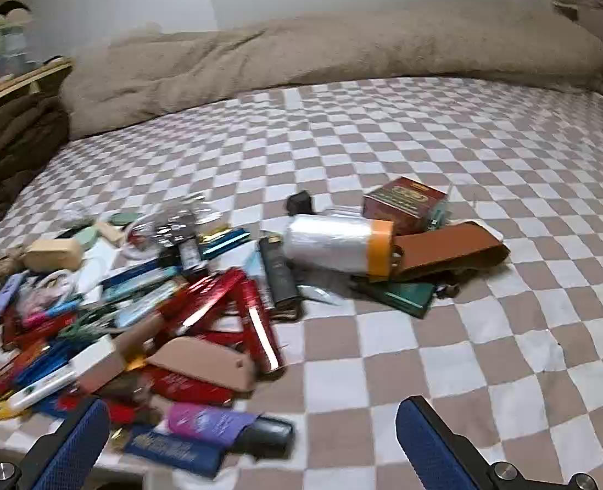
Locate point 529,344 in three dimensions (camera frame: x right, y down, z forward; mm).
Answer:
(152, 56, 179)

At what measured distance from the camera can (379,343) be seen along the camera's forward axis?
0.672ft

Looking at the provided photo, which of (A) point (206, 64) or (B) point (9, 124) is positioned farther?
(A) point (206, 64)

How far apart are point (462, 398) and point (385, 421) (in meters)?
0.05

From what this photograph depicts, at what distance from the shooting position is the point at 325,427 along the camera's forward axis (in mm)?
163

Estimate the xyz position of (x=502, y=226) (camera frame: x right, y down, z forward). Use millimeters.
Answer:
(183, -24, 271)

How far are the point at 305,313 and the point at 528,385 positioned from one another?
0.517ft

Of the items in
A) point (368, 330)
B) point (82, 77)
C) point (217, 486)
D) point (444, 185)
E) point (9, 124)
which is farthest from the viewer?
point (82, 77)

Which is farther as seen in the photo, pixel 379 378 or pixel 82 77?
pixel 82 77

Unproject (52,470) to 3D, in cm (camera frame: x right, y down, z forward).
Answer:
(-5.8, 5.2, 5.1)

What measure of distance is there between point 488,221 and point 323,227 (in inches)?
6.30

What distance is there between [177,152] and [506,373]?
507mm

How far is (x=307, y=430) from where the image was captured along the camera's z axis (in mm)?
163

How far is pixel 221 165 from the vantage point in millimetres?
426

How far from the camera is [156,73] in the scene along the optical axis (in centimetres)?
75.1

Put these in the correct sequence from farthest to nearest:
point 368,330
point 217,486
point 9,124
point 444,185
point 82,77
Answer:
point 82,77 → point 9,124 → point 444,185 → point 368,330 → point 217,486

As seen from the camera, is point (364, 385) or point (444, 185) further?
point (444, 185)

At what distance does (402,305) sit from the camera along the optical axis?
22.1 cm

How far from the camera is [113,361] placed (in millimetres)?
187

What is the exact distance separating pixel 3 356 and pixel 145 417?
0.20 metres

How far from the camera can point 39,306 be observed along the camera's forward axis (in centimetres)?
24.1

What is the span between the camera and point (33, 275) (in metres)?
0.29

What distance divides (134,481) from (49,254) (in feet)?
0.88
